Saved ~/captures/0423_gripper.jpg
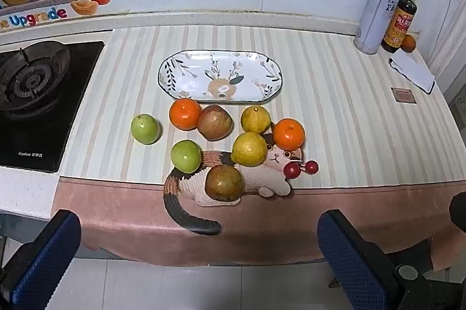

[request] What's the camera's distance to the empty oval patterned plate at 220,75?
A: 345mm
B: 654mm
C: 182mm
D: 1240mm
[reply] B
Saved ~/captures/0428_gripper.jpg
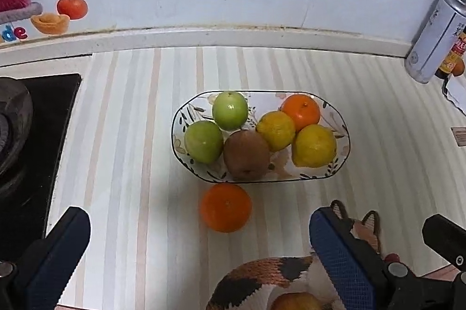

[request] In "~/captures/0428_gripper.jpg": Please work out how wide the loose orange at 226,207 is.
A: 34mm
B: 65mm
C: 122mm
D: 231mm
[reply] B
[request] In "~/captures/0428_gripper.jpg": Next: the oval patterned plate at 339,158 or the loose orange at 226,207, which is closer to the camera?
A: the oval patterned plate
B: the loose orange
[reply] B
